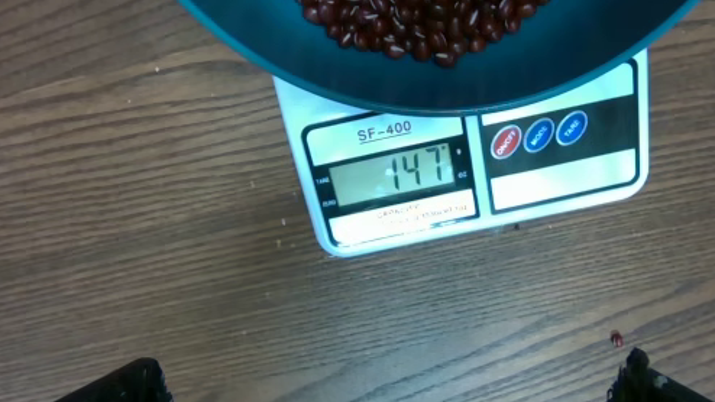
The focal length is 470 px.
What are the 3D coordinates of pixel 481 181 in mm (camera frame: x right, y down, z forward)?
(55, -9, 205)

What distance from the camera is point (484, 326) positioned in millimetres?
234

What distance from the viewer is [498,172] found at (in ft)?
0.668

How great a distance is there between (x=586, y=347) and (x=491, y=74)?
16.5 centimetres

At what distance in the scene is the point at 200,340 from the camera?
9.61 inches

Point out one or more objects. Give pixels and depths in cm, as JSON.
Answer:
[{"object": "display", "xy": [394, 175], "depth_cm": 20.5}, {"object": "bowl", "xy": [225, 38], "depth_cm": 11.7}, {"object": "scale", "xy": [614, 177], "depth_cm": 20.2}]

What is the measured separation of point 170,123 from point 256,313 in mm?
99

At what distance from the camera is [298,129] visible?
201mm

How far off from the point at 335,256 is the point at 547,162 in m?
0.109

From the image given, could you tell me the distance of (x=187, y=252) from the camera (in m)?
0.236

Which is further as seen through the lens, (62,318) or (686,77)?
(62,318)

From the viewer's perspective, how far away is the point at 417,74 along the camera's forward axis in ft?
0.522

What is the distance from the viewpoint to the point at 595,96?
0.630ft

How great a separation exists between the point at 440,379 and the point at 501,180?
0.366 feet

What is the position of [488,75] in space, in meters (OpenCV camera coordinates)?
(0.041, -0.039, 0.147)

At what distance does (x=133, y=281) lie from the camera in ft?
0.787

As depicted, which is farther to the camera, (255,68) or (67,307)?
(67,307)

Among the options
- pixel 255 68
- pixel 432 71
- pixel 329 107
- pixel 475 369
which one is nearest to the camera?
pixel 432 71
